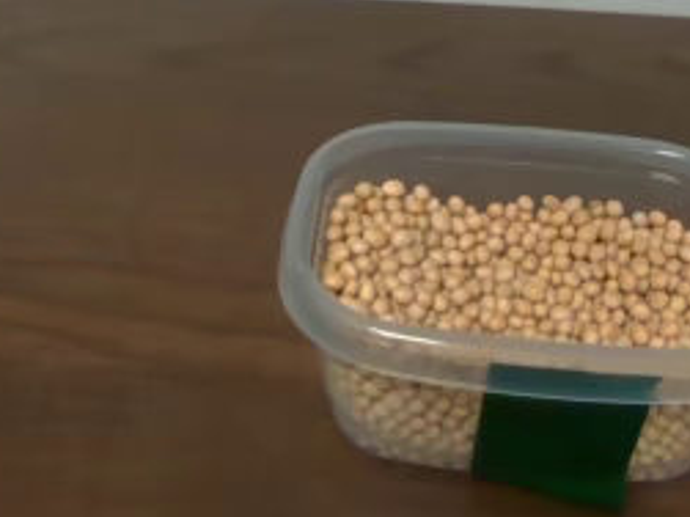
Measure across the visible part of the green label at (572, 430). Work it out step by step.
Actual span ≈ 4.7 cm
Opposite edges: (481, 410), (634, 444)
Span in the image = √((634 − 481)² + (444 − 410)²) = 157 px
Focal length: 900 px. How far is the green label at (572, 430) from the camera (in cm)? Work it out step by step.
Depth = focal length × actual span / span in the image = 900 × 4.7 / 157 = 26.9 cm
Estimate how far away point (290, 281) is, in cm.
26.2
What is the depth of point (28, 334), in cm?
33.6
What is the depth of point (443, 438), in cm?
27.1
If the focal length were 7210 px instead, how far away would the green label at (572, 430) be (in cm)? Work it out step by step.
Depth = focal length × actual span / span in the image = 7210 × 4.7 / 157 = 215.8 cm
